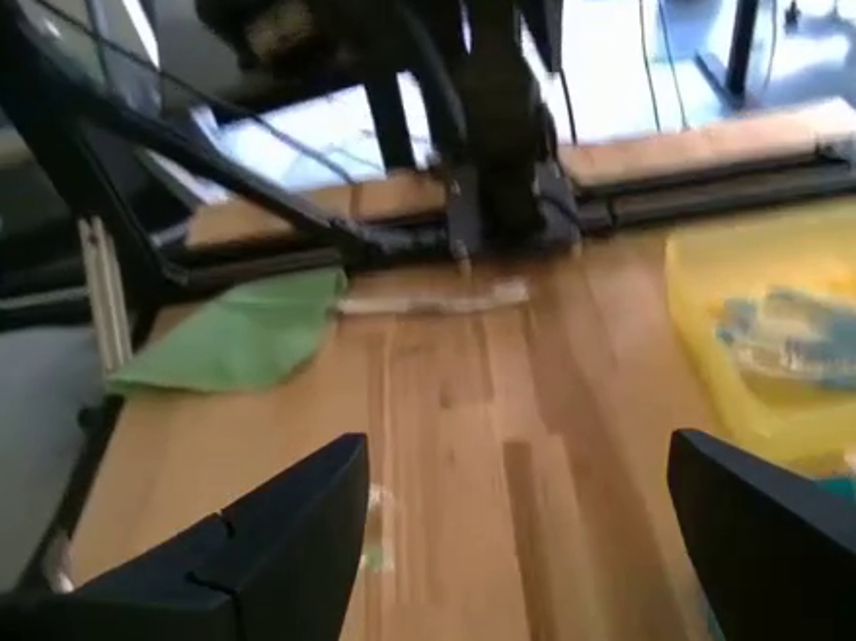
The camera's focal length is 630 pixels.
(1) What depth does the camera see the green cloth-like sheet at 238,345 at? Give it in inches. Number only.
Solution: 21.9
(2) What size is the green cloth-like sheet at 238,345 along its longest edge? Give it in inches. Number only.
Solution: 7.2
